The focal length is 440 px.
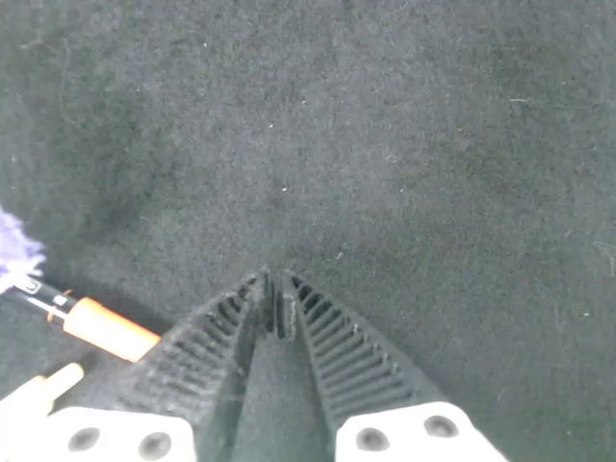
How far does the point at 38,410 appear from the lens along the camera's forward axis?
12.3 cm

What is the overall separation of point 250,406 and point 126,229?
2.63 inches

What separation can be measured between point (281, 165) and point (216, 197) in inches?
0.91

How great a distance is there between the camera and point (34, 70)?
13.6 cm

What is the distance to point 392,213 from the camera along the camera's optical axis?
0.142 meters

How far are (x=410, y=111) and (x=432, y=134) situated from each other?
0.035 ft

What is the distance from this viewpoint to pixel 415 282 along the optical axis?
0.463 feet

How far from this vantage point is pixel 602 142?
0.490 ft

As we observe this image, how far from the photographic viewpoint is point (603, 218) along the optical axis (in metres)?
0.148

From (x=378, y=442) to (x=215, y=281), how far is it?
7.7cm

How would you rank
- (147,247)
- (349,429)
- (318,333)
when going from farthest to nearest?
(147,247) → (318,333) → (349,429)

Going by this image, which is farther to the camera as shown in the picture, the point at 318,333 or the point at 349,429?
the point at 318,333

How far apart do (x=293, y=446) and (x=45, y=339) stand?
8.2 cm

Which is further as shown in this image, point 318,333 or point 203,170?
point 203,170

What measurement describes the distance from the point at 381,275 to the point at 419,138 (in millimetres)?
47

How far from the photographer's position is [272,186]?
5.49 inches

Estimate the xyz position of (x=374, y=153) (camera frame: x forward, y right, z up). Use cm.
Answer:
(14.3, 2.4, 2.3)

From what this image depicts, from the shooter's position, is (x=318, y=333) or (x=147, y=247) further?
(x=147, y=247)

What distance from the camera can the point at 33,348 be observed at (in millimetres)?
130

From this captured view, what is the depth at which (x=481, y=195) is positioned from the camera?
145mm

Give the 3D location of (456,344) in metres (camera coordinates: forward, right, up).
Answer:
(0.141, 0.050, -0.038)

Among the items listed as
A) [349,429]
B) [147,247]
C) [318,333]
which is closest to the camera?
[349,429]

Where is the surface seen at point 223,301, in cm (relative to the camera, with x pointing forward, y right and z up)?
(10.6, -1.9, -1.9)
